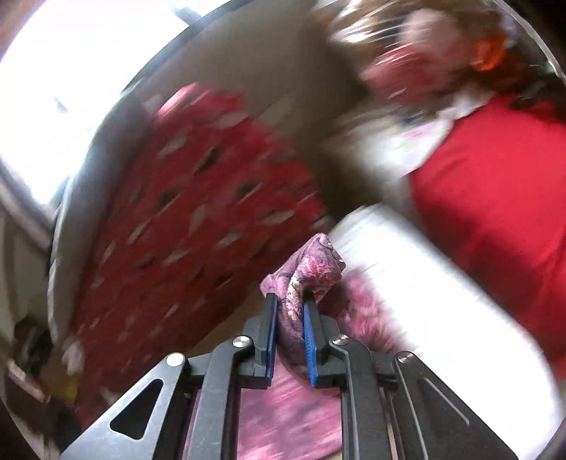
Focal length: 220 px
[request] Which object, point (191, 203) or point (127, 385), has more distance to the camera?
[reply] point (127, 385)
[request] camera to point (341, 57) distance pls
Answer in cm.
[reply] 46.5
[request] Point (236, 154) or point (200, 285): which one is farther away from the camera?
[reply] point (200, 285)
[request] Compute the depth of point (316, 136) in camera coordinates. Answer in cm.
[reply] 58.1
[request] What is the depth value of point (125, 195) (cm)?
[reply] 27.1
